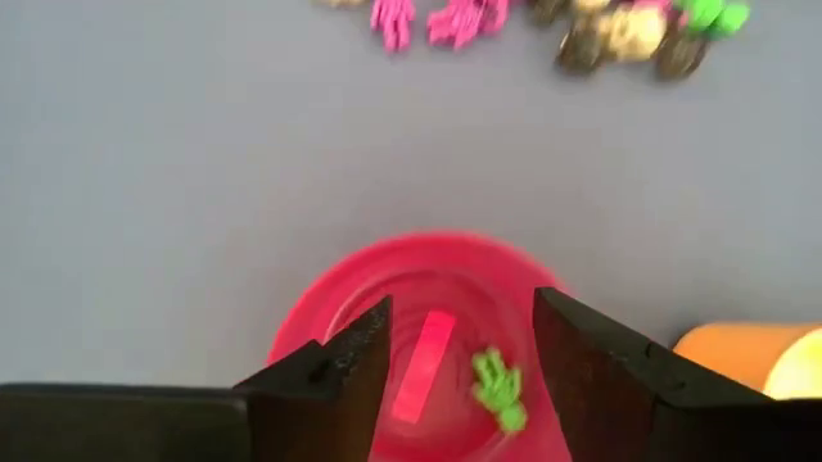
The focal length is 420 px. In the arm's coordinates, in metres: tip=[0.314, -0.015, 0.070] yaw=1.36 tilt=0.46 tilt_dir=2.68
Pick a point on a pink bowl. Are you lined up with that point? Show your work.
Pink bowl: at (424, 276)
Going straight down, the gripper lands at: (419, 295)
Gap right in the picture ≈ 0.001 m
Gap up in the picture ≈ 0.007 m
Picture right, in the arm's axes = (cos(yaw), sin(yaw)) = (cos(1.36), sin(1.36)) = (0.209, 0.978)
Picture up, in the arm's axes = (-sin(yaw), cos(yaw)) = (-0.978, 0.209)
Move = gap right × picture right + gap up × picture up = 0.001 × (0.209, 0.978) + 0.007 × (-0.978, 0.209) = (-0.007, 0.002) m
Goal = tip + move = (0.314, -0.015) + (-0.007, 0.002) = (0.307, -0.013) m
Length of the move = √((-0.007)² + 0.002²) = 0.007 m
Lined up (within 0.02 m)? 0.007 < 0.02, so yes
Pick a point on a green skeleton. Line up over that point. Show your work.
Green skeleton: at (498, 389)
Going straight down, the gripper lands at: (419, 295)
Gap right in the picture ≈ 0.033 m
Gap up in the picture ≈ -0.038 m
Picture right, in the arm's axes = (cos(yaw), sin(yaw)) = (cos(1.36), sin(1.36)) = (0.209, 0.978)
Picture up, in the arm's axes = (-sin(yaw), cos(yaw)) = (-0.978, 0.209)
Move = gap right × picture right + gap up × picture up = 0.033 × (0.209, 0.978) + (-0.038) × (-0.978, 0.209) = (0.044, 0.024) m
Goal = tip + move = (0.314, -0.015) + (0.044, 0.024) = (0.358, 0.009) m
Length of the move = √(0.044² + 0.024²) = 0.050 m
Lined up to begin with (within 0.02 m)? 0.050 ≥ 0.02, so no
